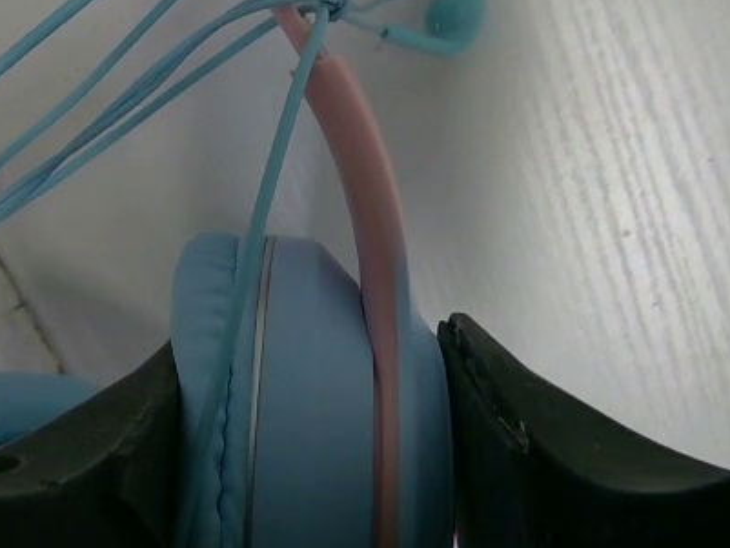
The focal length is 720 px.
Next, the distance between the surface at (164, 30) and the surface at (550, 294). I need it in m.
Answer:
Straight line: 0.132 m.
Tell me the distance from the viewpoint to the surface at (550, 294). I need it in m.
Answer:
Depth: 0.207 m.
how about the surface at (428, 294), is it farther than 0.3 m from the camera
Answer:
nope
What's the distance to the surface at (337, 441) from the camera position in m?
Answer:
0.109 m.
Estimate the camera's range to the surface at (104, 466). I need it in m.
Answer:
That's 0.074 m.
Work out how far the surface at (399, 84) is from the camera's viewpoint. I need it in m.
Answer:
That's 0.191 m.
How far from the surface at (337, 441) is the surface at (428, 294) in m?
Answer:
They're about 0.108 m apart.
